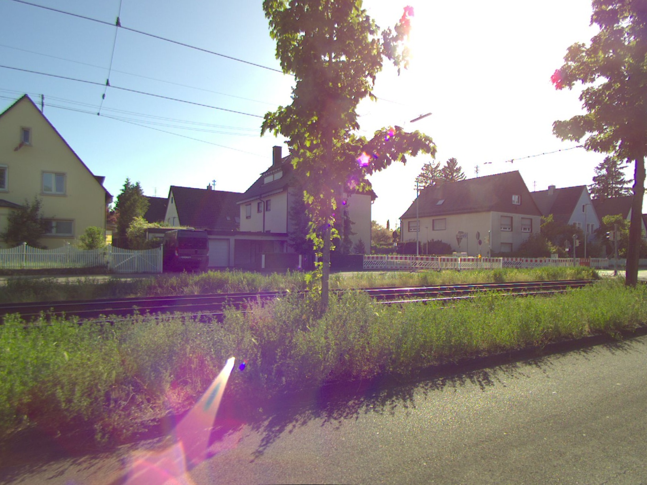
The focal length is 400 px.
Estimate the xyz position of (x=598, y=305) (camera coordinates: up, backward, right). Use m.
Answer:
(-1.16, -7.81, 5.28)

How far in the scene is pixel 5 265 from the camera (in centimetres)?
1873

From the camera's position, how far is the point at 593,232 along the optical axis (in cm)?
5825

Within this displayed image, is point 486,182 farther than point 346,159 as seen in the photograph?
Yes

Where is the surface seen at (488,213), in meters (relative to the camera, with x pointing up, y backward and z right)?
(3.28, -47.65, 19.47)

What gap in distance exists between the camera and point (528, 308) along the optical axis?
7174 mm

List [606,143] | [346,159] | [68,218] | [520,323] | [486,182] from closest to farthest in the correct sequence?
1. [346,159]
2. [520,323]
3. [606,143]
4. [68,218]
5. [486,182]

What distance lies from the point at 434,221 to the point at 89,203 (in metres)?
42.3

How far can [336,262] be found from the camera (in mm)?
29074

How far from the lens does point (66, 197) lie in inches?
987

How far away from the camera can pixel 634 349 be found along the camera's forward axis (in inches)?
246

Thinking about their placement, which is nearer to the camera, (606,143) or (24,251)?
(606,143)

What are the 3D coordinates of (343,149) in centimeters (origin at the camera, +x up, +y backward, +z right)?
(135, -604, 29)

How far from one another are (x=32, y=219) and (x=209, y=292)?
17.7m

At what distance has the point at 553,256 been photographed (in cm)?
4045

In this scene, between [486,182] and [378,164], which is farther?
[486,182]

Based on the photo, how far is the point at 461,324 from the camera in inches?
224

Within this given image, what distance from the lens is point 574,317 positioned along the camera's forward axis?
7.14 m

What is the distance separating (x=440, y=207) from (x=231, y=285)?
4544 cm

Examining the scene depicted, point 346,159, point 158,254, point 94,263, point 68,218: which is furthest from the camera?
point 68,218

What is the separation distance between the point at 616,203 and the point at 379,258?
58032 mm

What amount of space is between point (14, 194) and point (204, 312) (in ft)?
71.7

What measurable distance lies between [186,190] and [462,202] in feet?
121
